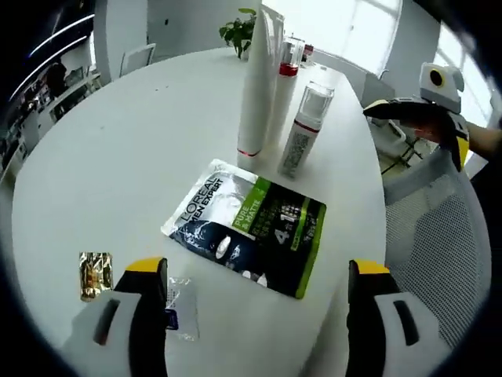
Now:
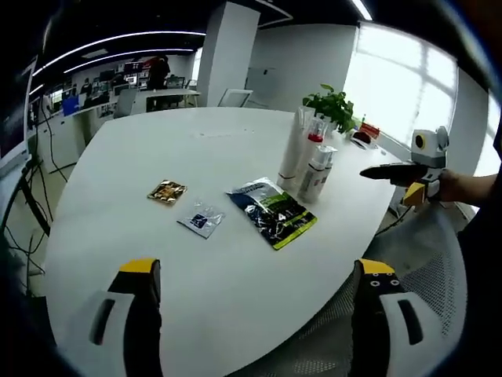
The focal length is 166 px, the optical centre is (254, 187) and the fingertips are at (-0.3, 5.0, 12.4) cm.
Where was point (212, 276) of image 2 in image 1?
out of view
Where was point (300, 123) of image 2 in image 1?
[268, 46]
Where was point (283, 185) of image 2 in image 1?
[251, 166]
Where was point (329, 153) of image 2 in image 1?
[329, 98]
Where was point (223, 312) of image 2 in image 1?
out of view
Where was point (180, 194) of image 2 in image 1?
[108, 272]
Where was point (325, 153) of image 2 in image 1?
[325, 98]
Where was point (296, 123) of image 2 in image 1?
[264, 47]
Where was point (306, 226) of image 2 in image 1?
[318, 228]
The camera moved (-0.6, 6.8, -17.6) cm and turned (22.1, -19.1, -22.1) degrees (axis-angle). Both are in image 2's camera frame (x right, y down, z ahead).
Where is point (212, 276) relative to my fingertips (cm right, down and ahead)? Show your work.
In image 1: out of view, so can't triangulate
Depth by eye ~ 19.0 cm
Right of the camera ~ -5.4 cm
Down from the camera ~ 11.5 cm
From the fingertips = (right, down, depth) - fingertips = (-5.4, 11.5, 19.0) - (-0.3, 5.0, 12.4) = (-5.1, 6.5, 6.6) cm
Between the fingers? no
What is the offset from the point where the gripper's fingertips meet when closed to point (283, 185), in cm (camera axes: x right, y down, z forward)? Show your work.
In image 1: (251, 166)
Lens distortion: small
Corrected for the turn = (251, 166) rotated by (-22.1, 19.1, 22.1) degrees = (304, 243)
Shift in y = 243 - 185 = 58 px
Pixels from centre = 243 - 187 = 56 px
Depth = (focal length * move down - pixels from centre * move ahead) / shift = (166 * 6.8 - 56 * (-17.6)) / 58 = (1128.8 - (-985.6)) / 58 = 2114.4 / 58 = 36.5 cm
Right of the camera = (x - centre x) * depth / focal length = (283 - 254) * 36.5 / 166 = 6.4 cm
Down from the camera = (y - centre y) * depth / focal length = (185 - 187) * 36.5 / 166 = -0.4 cm
From the fingertips = (right, down, depth) - fingertips = (6.4, -0.4, 36.5) - (-0.3, 5.0, 12.4) = (6.7, -5.4, 24.1) cm
Between the fingers? no
